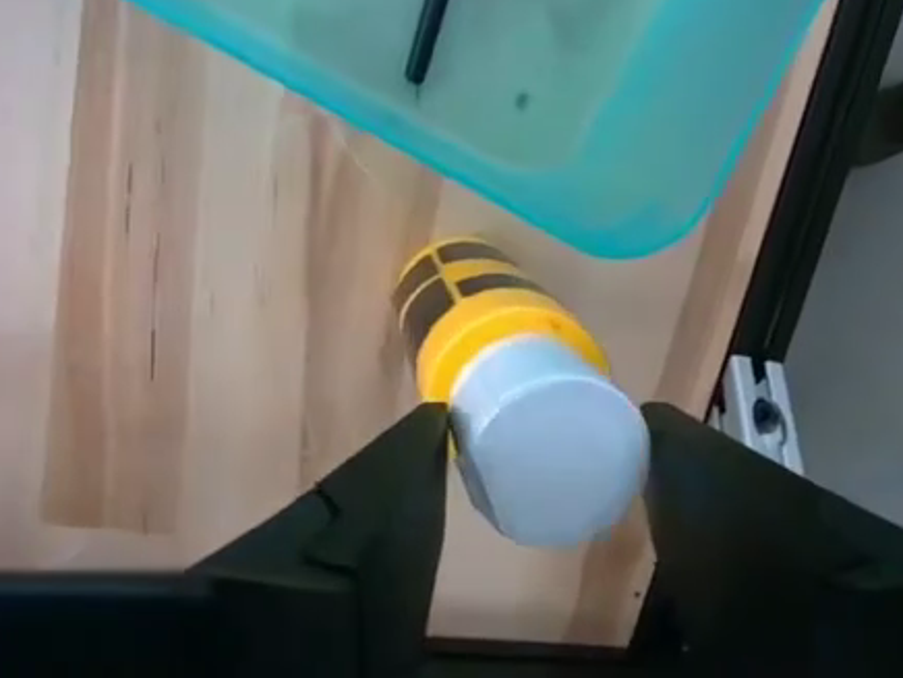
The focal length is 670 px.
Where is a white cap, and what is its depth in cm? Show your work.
Position in the image: (549, 421)
Edge pixels: (465, 366), (618, 519)
Size in the image = sqrt((618 - 465)^2 + (519 - 366)^2) = 216 px
Actual size: about 3.3 cm
Distance = focal length * actual size / size in the image = 670 * 3.3 / 216 = 10.2 cm
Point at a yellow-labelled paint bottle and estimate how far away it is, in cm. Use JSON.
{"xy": [508, 359], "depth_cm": 10.5}
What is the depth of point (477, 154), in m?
0.179
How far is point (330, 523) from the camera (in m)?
0.066
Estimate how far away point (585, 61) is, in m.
0.176
